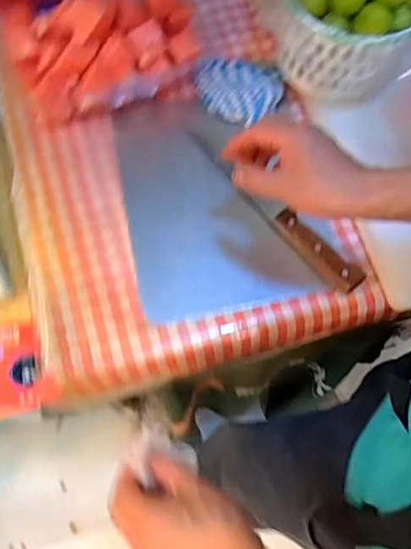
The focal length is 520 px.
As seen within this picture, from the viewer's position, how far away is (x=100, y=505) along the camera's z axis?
4.231 ft

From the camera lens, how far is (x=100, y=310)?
59.4 centimetres

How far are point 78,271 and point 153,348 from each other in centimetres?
12.9

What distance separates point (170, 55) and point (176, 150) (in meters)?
0.12

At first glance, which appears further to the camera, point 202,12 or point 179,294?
point 202,12

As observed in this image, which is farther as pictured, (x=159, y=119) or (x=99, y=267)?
(x=159, y=119)

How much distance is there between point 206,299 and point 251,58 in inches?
13.77

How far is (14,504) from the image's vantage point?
50.40 inches

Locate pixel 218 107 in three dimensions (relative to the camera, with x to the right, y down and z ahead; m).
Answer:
(0.017, -0.219, 0.670)

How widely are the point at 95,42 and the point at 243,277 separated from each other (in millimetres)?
346

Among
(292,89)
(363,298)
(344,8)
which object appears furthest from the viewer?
(292,89)

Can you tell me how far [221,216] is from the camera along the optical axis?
621 millimetres

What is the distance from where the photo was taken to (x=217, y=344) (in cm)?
59.8

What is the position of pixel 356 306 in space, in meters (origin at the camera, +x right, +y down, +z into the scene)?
(0.176, 0.036, 0.600)

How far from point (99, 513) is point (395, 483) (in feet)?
3.34

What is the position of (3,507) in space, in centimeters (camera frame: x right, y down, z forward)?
(-49.6, 57.2, 127.9)

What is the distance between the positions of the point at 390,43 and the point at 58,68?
0.38 metres

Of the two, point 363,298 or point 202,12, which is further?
point 202,12

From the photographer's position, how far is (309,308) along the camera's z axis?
60.1 centimetres

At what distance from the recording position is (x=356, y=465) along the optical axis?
1.702 feet

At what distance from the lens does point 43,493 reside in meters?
1.29

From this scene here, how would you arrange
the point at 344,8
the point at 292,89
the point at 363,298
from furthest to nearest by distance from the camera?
the point at 292,89 > the point at 363,298 > the point at 344,8

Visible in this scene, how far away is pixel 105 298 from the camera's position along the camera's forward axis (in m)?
0.60
